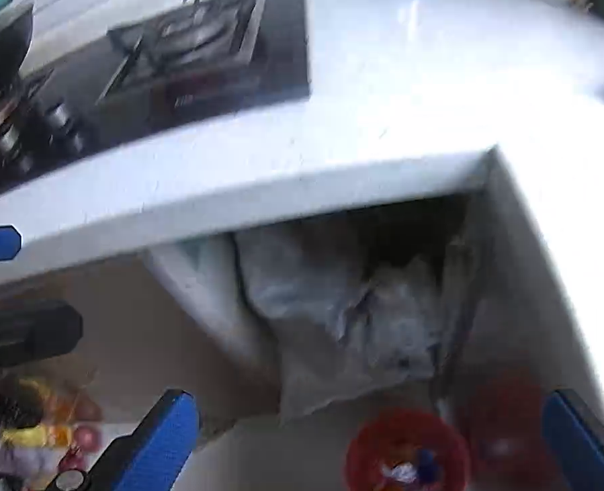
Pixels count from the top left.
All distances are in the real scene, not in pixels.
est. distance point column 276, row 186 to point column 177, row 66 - 25.6 cm
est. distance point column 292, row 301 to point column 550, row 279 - 46.8 cm
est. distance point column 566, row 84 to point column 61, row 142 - 55.8 cm
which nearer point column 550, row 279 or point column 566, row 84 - point column 550, row 279
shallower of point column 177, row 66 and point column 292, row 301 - point column 177, row 66
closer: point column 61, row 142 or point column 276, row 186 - point column 276, row 186
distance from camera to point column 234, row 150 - 33.3 cm
